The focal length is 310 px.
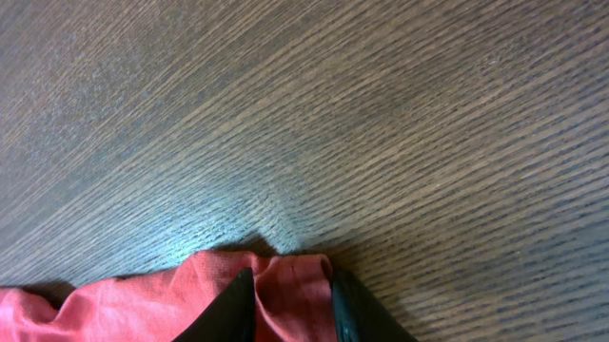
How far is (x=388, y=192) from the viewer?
0.318 ft

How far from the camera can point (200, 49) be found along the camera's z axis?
13.2 centimetres

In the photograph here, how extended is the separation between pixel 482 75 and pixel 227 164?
9.2cm

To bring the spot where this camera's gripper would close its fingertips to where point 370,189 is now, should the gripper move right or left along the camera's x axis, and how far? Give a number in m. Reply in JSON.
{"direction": "right", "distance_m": 0.022}

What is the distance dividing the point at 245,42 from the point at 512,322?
12.7 centimetres

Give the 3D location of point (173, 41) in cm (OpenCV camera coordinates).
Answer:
(-5.8, -5.8, 13.8)

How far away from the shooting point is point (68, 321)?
0.471ft

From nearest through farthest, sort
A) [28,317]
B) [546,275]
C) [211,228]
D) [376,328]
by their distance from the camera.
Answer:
[376,328] → [546,275] → [211,228] → [28,317]

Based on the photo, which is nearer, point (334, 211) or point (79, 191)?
point (334, 211)

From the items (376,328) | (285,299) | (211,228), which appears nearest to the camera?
(376,328)

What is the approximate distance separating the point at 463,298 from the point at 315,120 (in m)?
0.071

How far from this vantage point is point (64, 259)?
0.522 feet

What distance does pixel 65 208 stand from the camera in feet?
0.531

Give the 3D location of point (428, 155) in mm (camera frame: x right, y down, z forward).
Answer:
(38, -4, 93)

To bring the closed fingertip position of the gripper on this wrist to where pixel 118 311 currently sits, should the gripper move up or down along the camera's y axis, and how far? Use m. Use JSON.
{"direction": "down", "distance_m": 0.027}

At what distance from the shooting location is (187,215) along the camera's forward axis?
0.422ft

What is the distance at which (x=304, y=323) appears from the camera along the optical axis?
0.326ft

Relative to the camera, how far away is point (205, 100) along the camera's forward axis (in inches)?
5.06

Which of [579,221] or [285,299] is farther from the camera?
[285,299]

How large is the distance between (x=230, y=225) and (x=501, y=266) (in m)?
0.090

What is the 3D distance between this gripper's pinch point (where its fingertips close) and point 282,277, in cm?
1.0

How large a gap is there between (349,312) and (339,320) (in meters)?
0.017

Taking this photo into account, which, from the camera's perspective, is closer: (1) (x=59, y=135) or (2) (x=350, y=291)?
(2) (x=350, y=291)

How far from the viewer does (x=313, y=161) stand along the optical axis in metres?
0.108

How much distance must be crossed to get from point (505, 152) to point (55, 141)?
21.1 cm

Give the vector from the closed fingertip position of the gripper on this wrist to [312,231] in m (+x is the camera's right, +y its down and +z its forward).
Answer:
(0.004, -0.014, 0.011)

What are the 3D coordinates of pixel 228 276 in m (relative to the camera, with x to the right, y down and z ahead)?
(-0.027, 0.039, 0.113)
